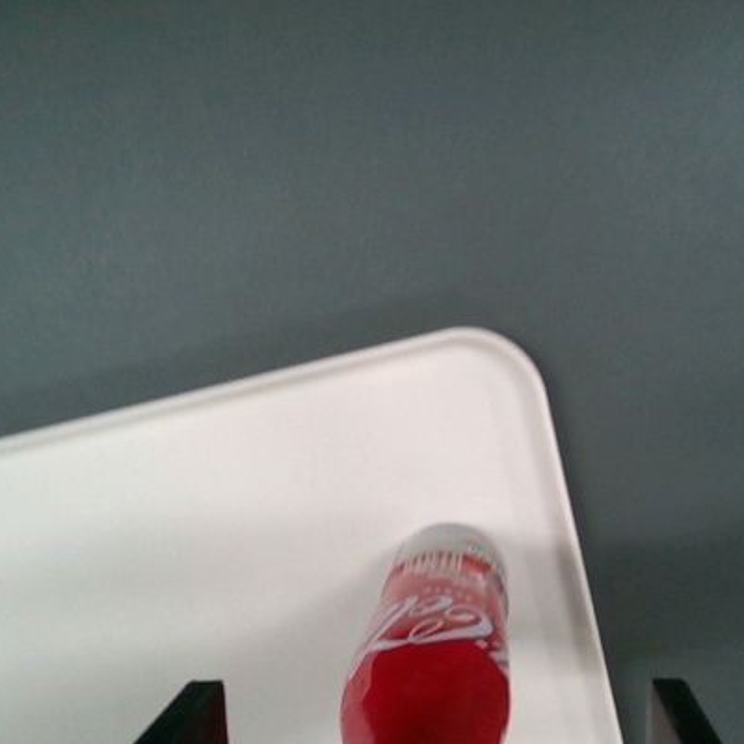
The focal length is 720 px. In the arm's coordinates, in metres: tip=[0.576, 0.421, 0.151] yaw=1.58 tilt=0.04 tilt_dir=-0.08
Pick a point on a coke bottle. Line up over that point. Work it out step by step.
Coke bottle: pixel (426, 683)
Spot straight below the gripper: (456, 506)
Error right in the image ≈ -0.003 m
Error up in the image ≈ -0.011 m
Image right, in the arm's axes = (cos(yaw), sin(yaw)) = (cos(1.58), sin(1.58)) = (-0.009, 1.000)
Image up, in the arm's axes = (-sin(yaw), cos(yaw)) = (-1.000, -0.009)
Move = error right × image right + error up × image up = -0.003 × (-0.009, 1.000) + (-0.011) × (-1.000, -0.009) = (0.011, -0.003) m
Target = tip + move = (0.576, 0.421) + (0.011, -0.003) = (0.587, 0.418) m
Length of the move = √(0.011² + (-0.003)²) = 0.011 m
Lined up to begin with (within 0.02 m)? 0.011 < 0.02, so yes
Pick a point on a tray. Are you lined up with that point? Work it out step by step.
Tray: pixel (77, 568)
Spot straight below the gripper: (456, 506)
Error right in the image ≈ -0.173 m
Error up in the image ≈ -0.025 m
Image right, in the arm's axes = (cos(yaw), sin(yaw)) = (cos(1.58), sin(1.58)) = (-0.009, 1.000)
Image up, in the arm's axes = (-sin(yaw), cos(yaw)) = (-1.000, -0.009)
Move = error right × image right + error up × image up = -0.173 × (-0.009, 1.000) + (-0.025) × (-1.000, -0.009) = (0.027, -0.173) m
Target = tip + move = (0.576, 0.421) + (0.027, -0.173) = (0.603, 0.248) m
Length of the move = √(0.027² + (-0.173)²) = 0.175 m
Lined up (within 0.02 m)? 0.175 ≥ 0.02, so no
